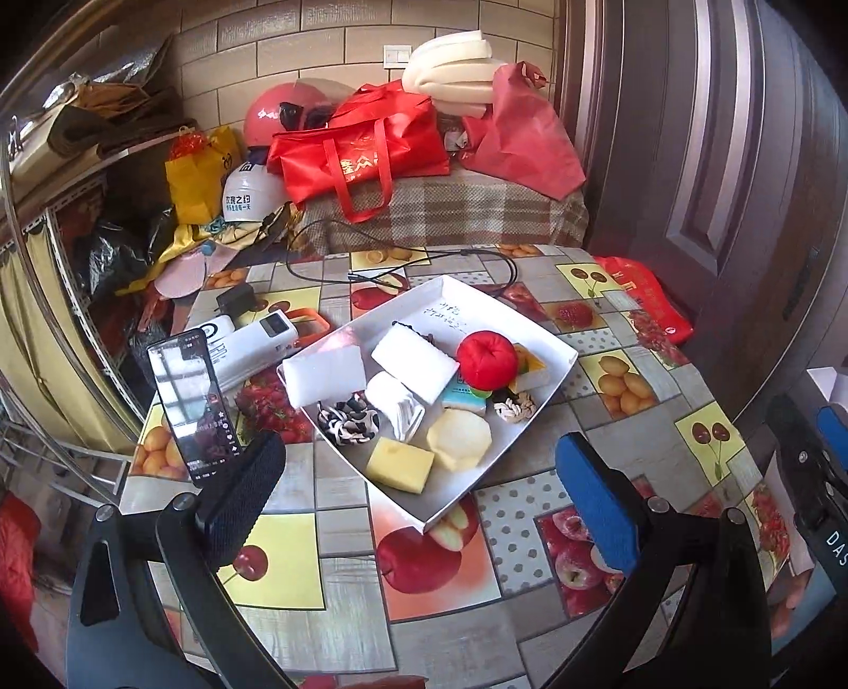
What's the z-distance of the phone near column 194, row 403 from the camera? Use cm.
Maybe 26.9 cm.
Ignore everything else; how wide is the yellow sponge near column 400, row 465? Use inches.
About 2.4 in, judging by the image.
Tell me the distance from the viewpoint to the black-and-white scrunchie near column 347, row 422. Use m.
I'd say 0.323 m.
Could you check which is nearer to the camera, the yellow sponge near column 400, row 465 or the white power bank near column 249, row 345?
I'd say the yellow sponge.
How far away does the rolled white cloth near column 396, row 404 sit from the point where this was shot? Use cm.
Around 33.1 cm.
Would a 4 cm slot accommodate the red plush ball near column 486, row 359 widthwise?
no
